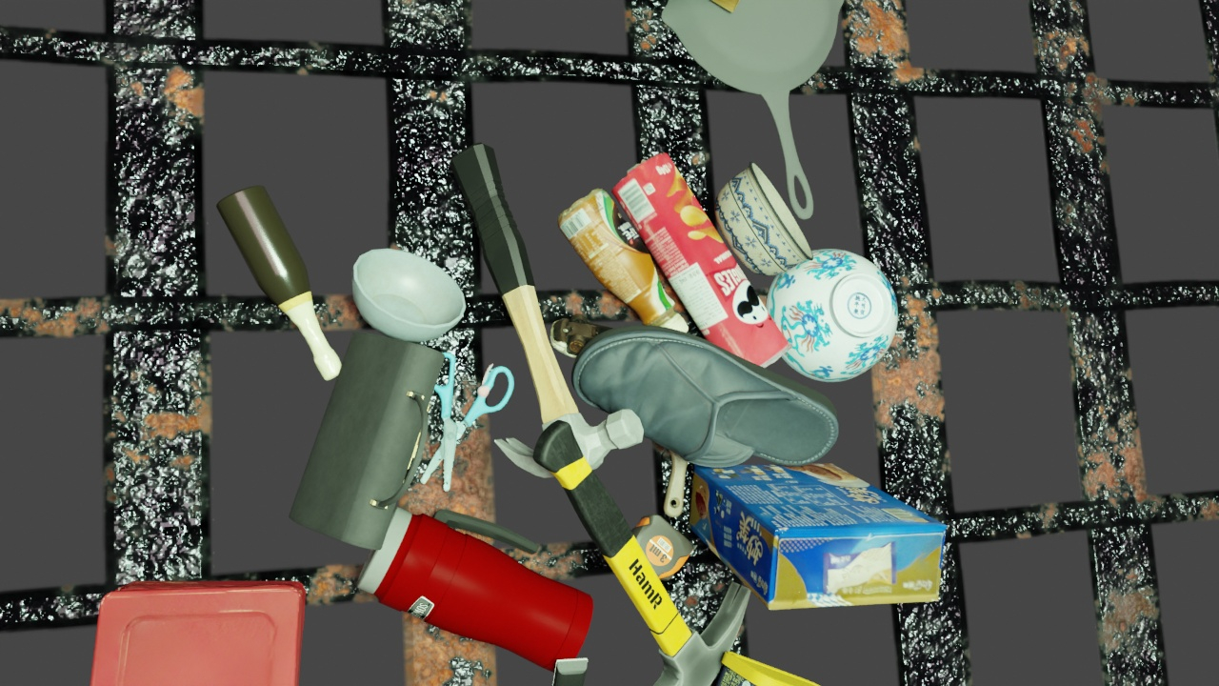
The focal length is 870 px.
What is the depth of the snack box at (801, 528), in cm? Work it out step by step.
Opposite edges: (691, 526), (946, 526)
Actual size across the view: about 23.2 cm
Size in pixels = 946 - 691 = 255 px
Distance = focal length * actual size / size in pixels = 870 * 23.2 / 255 = 79.2 cm
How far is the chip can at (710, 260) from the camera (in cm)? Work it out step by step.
Opposite edges: (637, 164), (764, 367)
Actual size across the view: about 24.0 cm
Size in pixels = sqrt((764 - 637)^2 + (367 - 164)^2) = 239 px
Distance = focal length * actual size / size in pixels = 870 * 24.0 / 239 = 87.4 cm
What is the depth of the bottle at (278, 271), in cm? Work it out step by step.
Opposite edges: (238, 191), (335, 378)
Actual size across the view: about 19.2 cm
Size in pixels = sqrt((335 - 238)^2 + (378 - 191)^2) = 211 px
Distance = focal length * actual size / size in pixels = 870 * 19.2 / 211 = 79.2 cm
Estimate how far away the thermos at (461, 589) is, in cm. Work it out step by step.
Opposite edges: (375, 552), (584, 644)
Actual size across the view: about 20.8 cm
Size in pixels = sqrt((584 - 375)^2 + (644 - 552)^2) = 228 px
Distance = focal length * actual size / size in pixels = 870 * 20.8 / 228 = 79.4 cm
